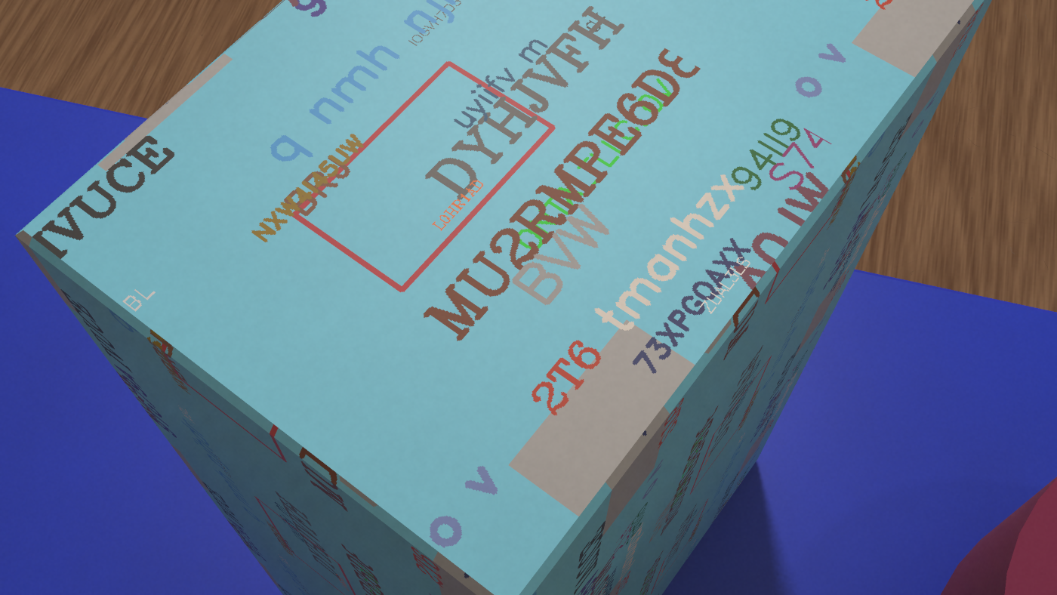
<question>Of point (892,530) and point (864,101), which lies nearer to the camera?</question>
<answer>point (864,101)</answer>
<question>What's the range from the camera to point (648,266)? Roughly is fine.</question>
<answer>~12 centimetres</answer>
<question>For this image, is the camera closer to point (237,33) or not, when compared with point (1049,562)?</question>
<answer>no</answer>
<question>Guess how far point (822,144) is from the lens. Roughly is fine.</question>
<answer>~12 centimetres</answer>
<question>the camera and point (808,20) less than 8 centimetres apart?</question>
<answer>no</answer>
